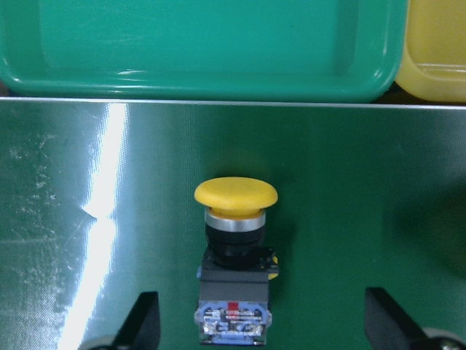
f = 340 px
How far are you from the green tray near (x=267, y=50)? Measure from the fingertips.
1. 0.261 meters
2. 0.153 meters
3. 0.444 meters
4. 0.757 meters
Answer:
2. 0.153 meters
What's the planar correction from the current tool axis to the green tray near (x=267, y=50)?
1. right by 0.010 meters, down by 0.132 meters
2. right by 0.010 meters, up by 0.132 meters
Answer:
2. right by 0.010 meters, up by 0.132 meters
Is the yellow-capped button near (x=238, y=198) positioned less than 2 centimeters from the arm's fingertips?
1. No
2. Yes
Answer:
1. No
